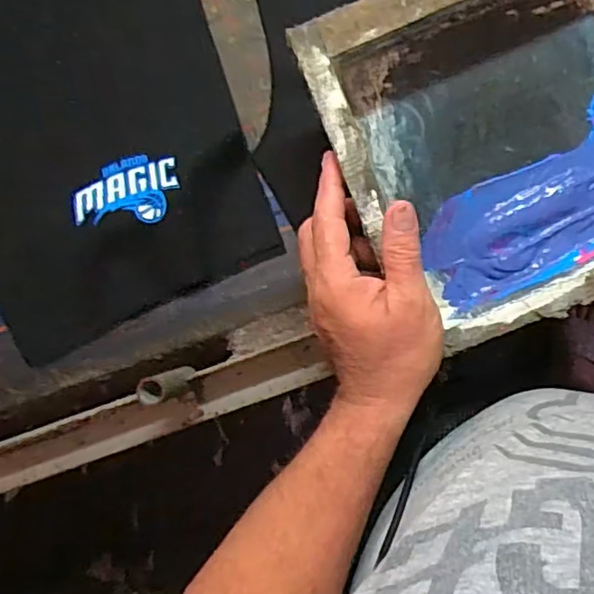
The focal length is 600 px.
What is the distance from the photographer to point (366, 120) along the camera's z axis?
0.412m

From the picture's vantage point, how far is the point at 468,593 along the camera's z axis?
0.887 feet

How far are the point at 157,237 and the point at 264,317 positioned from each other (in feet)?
0.336

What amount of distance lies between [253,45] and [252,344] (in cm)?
24.4

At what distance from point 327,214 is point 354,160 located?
0.038 m

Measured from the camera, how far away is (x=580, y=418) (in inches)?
14.56

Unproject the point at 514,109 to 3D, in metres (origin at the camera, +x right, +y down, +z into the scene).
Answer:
(0.154, -0.132, 0.402)

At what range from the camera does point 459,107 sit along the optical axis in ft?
1.331

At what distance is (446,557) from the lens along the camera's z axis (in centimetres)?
31.0

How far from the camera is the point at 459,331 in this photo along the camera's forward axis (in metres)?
0.404

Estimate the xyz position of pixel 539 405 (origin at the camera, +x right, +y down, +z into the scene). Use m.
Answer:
(0.172, 0.077, 0.399)

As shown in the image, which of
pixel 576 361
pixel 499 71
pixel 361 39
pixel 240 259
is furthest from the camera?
pixel 576 361

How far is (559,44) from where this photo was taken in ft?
1.261

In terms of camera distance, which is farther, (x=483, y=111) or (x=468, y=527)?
(x=483, y=111)

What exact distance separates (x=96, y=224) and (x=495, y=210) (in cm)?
30.9

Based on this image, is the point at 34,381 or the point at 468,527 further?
the point at 34,381

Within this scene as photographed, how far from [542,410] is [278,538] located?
193 millimetres

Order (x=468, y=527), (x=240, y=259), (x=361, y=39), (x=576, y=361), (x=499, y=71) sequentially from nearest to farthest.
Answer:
(x=468, y=527)
(x=361, y=39)
(x=499, y=71)
(x=240, y=259)
(x=576, y=361)

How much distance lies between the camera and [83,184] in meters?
0.513

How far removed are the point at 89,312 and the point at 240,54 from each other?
240 mm

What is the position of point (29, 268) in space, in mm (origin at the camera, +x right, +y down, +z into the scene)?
(-208, -22, 523)

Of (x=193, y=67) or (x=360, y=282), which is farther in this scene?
(x=193, y=67)

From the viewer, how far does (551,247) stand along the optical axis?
0.420m
